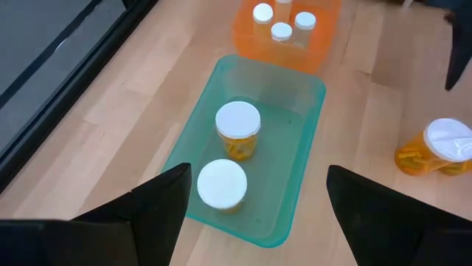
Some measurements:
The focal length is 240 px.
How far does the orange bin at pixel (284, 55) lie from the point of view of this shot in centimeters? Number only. 30.4
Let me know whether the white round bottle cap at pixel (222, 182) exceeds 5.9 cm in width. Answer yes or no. No.
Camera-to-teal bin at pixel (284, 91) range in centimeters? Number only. 30.3
